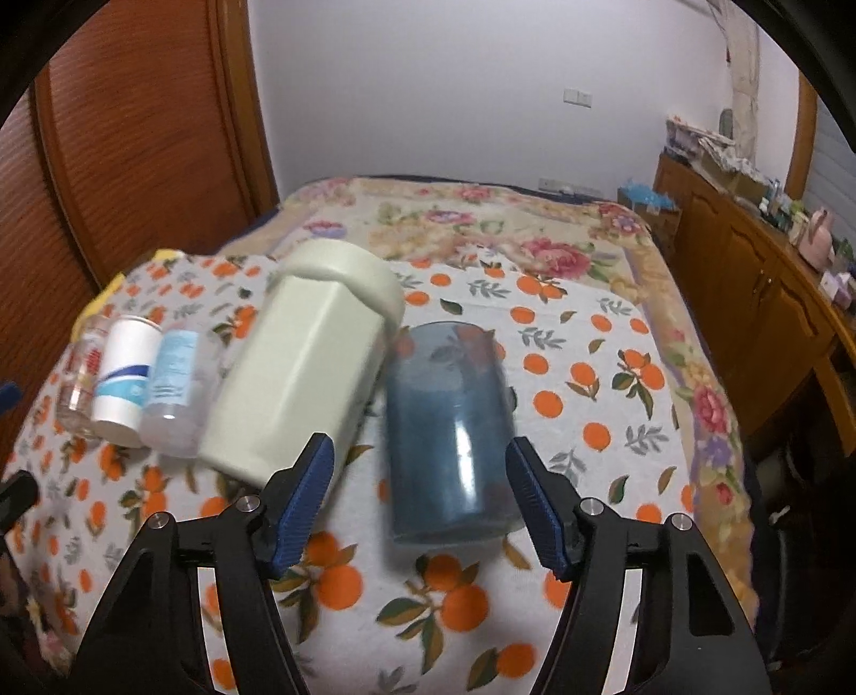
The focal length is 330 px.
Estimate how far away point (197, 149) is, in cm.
74.7
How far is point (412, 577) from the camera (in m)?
0.139
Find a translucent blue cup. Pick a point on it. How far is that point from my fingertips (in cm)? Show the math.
Where the fingertips would meet: at (422, 445), depth ~ 12.9 cm
Translucent blue cup: at (450, 425), depth ~ 13.4 cm
Ahead = object depth - fingertip depth = 13.4 - 12.9 = 0.5 cm
Right of the fingertips ~ 1.1 cm
Down from the fingertips ~ -0.7 cm
Total distance = sqrt(ahead**2 + right**2 + down**2) = sqrt(0.5**2 + 1.1**2 + (-0.7)**2) = 1.4 cm
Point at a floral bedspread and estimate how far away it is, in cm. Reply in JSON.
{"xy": [602, 247], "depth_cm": 85.4}
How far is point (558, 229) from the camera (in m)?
0.925
